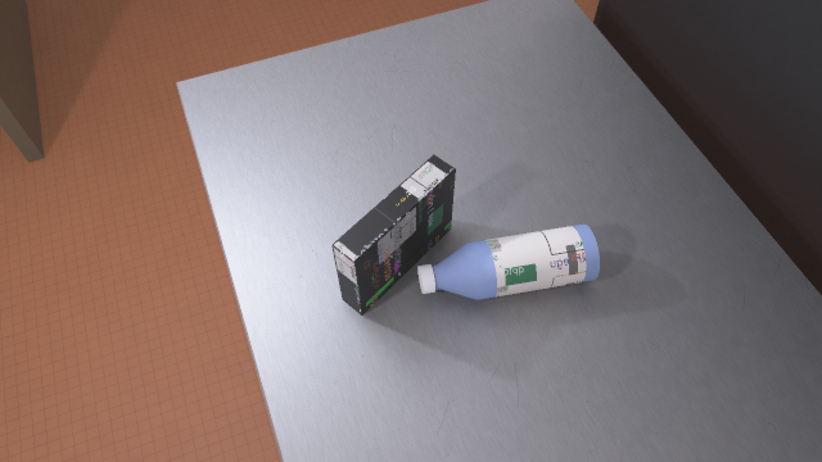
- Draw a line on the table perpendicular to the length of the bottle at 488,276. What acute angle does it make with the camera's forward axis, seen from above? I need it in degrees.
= 11
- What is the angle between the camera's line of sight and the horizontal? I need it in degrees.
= 56
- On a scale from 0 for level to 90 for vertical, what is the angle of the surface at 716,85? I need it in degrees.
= 90
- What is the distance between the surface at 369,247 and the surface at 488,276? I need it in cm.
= 13
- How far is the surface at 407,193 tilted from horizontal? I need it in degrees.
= 0
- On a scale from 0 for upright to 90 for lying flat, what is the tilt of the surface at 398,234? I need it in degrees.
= 0
